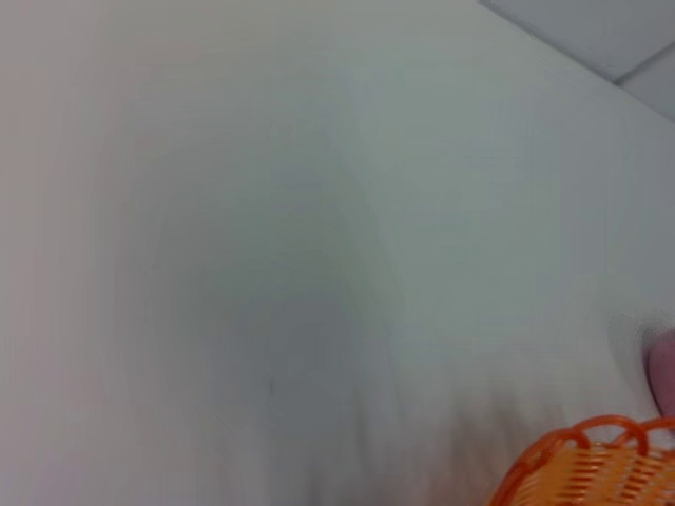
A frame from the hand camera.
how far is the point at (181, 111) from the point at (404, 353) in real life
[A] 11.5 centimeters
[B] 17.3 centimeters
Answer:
A
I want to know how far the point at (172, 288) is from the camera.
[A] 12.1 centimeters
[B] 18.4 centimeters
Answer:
B
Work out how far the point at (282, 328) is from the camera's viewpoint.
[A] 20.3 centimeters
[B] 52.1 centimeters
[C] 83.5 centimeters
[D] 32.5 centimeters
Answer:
A
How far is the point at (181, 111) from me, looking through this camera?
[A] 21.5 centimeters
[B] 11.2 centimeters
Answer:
A
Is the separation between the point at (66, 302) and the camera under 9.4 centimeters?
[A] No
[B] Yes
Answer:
A
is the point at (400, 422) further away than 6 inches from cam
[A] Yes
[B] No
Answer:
A
